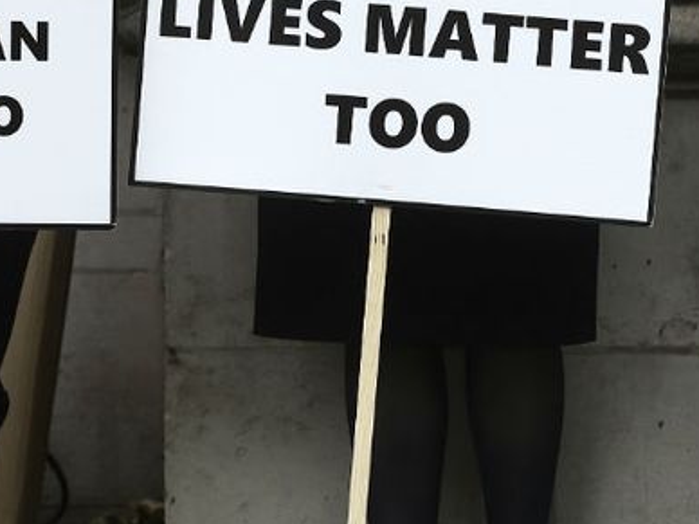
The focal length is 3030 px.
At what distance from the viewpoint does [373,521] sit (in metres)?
5.31

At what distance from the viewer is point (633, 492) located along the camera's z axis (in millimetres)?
5597

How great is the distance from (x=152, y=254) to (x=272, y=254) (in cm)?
135

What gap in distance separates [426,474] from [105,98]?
989 mm

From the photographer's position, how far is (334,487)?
5.55 meters

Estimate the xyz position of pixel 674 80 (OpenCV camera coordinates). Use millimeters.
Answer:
(586, -329, 5492)

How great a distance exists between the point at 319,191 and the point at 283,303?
22.8 inches

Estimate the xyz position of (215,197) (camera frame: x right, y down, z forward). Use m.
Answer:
(-0.24, -0.12, 5.50)

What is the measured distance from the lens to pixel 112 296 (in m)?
6.67

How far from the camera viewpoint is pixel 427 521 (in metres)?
5.29

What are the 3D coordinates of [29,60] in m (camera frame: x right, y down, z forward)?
(-0.50, -0.31, 4.69)

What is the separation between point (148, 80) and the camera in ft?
15.5

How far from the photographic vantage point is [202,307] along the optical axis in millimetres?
5538

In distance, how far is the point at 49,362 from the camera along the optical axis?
228 inches

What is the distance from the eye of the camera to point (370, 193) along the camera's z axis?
188 inches

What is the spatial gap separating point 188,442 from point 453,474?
49 centimetres
